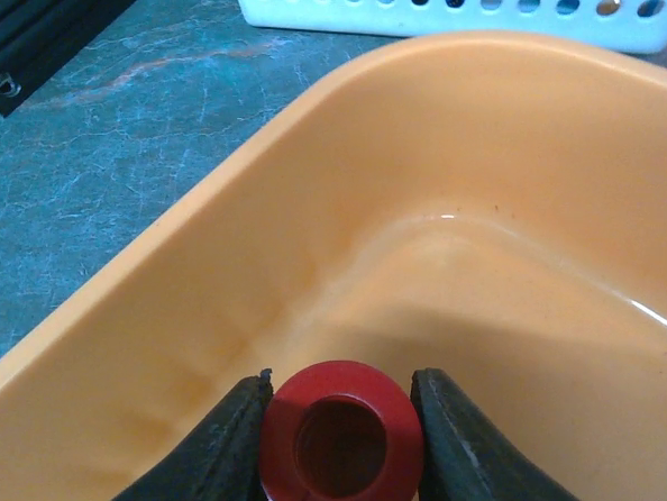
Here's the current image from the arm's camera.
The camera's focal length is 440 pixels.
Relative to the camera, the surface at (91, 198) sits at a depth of 177 mm.
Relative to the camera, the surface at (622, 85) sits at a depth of 98 mm.
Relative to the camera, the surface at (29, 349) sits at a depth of 75 mm.
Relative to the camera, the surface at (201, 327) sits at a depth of 106 mm.
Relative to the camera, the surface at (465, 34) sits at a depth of 106 mm.
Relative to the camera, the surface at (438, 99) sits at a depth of 116 mm.
